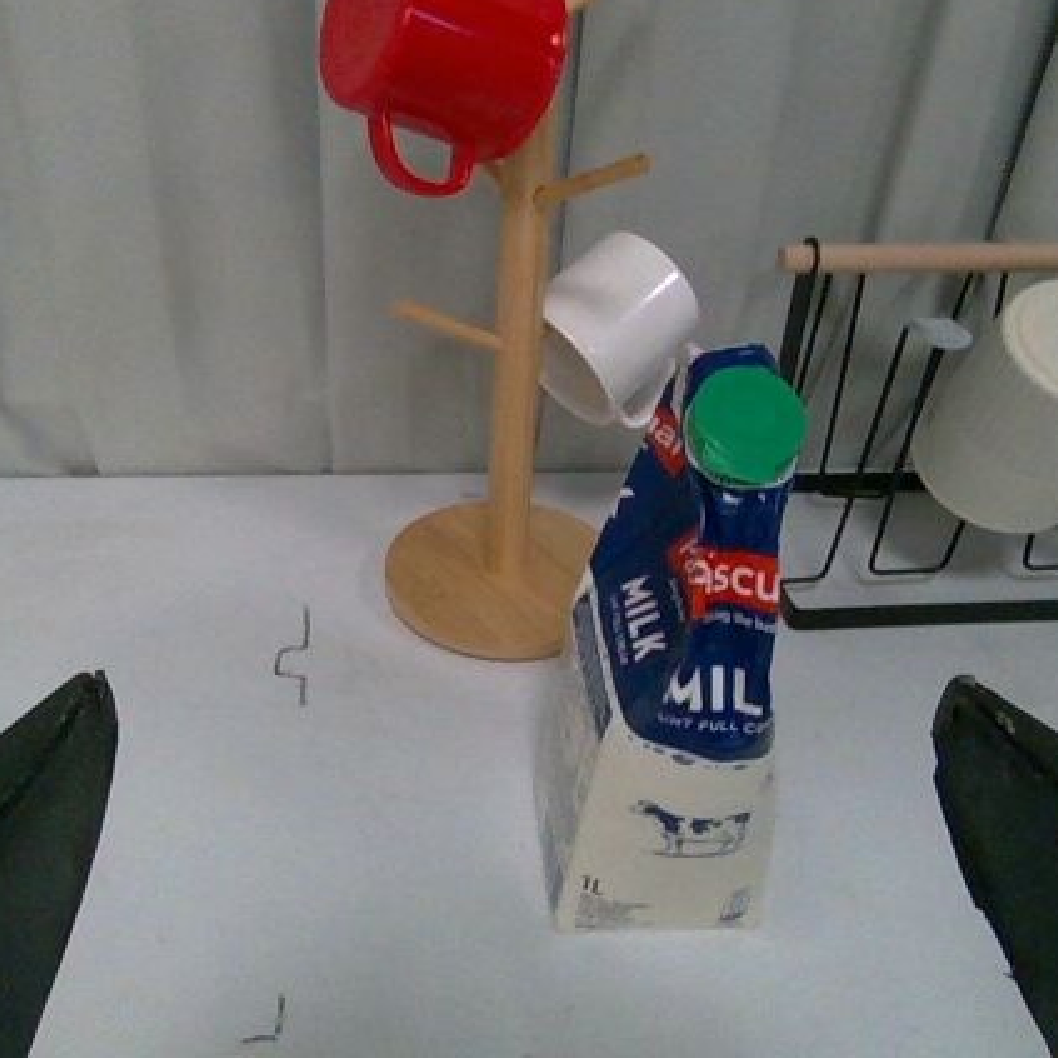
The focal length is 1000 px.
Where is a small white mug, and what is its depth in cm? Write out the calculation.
Location: (621, 318)
Edge pixels: (569, 411), (653, 243)
Span in pixels = sqrt((653 - 569)^2 + (411 - 243)^2) = 188 px
True span: about 8.8 cm
Distance = focal length * true span / span in pixels = 1000 * 8.8 / 188 = 46.8 cm
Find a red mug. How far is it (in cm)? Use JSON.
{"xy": [441, 28], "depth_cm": 33.3}
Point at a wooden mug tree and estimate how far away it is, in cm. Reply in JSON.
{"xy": [496, 536], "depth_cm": 50.1}
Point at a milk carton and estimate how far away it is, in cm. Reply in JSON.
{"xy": [671, 686], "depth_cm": 27.4}
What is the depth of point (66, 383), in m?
0.566
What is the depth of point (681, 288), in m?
0.453
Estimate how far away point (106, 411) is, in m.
0.577
